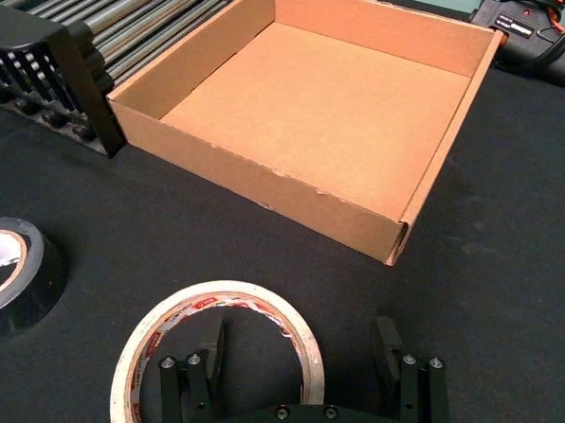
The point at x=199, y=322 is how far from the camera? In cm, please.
18.6 centimetres
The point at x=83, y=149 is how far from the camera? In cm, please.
26.4 centimetres
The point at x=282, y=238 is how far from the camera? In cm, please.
21.4 centimetres
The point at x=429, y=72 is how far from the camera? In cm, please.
30.2 centimetres
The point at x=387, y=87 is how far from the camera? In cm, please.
29.2 centimetres
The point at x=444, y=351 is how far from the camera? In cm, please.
17.3 centimetres
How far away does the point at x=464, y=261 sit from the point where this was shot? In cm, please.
20.0 centimetres
